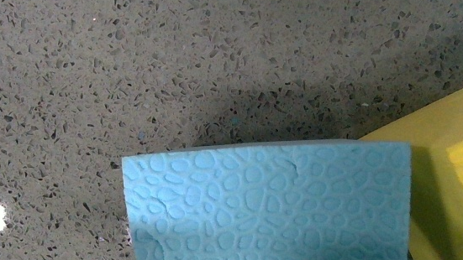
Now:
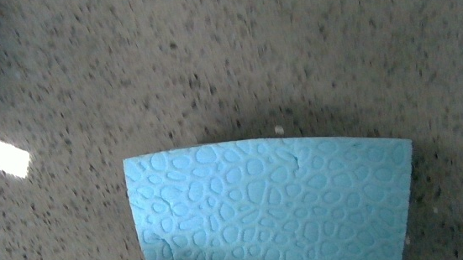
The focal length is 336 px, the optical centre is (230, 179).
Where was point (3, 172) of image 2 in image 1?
out of view
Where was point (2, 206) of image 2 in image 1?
out of view
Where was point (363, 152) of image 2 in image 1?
moved
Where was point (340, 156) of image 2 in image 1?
moved
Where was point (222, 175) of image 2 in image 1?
moved
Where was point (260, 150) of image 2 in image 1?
moved
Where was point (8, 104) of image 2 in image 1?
out of view
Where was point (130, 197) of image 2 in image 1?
moved
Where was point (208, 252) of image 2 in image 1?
moved
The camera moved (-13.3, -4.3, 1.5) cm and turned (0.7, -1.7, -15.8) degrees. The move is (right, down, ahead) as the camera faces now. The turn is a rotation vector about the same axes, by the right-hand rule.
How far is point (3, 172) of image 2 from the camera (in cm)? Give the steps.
Same point in image 1: out of view, so can't triangulate
Depth by eye ~ 15.0 cm
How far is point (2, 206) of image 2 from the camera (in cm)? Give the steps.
Same point in image 1: out of view, so can't triangulate
Depth by eye ~ 15.2 cm
